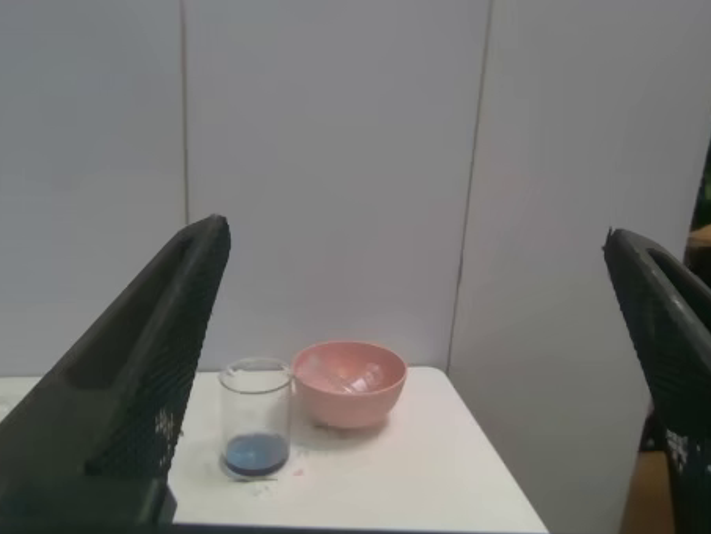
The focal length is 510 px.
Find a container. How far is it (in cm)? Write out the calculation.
Pixel: (255, 421)
Opposite edges: (256, 358), (256, 476)
Apparent span = 476 - 358 = 118 px
True span ~ 12.8 cm
Distance from the camera = focal length * true span / apparent span = 510 * 12.8 / 118 = 55.3 cm
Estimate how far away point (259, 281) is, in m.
0.74
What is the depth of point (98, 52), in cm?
62.3
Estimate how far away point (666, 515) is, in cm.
104.2
